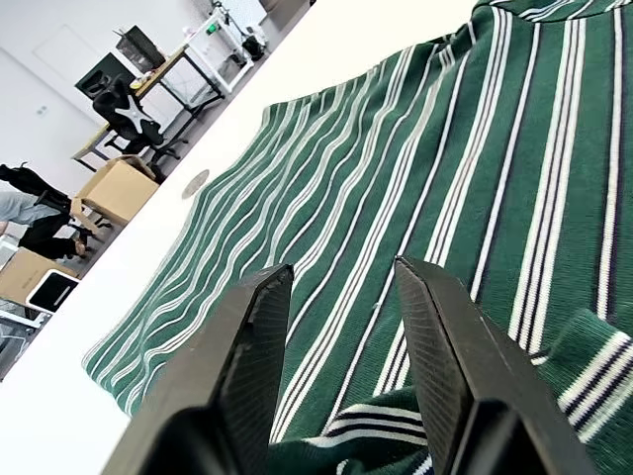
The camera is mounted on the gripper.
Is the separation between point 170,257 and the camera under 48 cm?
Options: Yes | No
Yes

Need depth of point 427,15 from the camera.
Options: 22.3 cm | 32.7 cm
32.7 cm

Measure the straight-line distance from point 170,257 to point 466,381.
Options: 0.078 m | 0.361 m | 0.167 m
0.361 m

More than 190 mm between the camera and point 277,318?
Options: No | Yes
No

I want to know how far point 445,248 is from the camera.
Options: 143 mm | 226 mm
143 mm

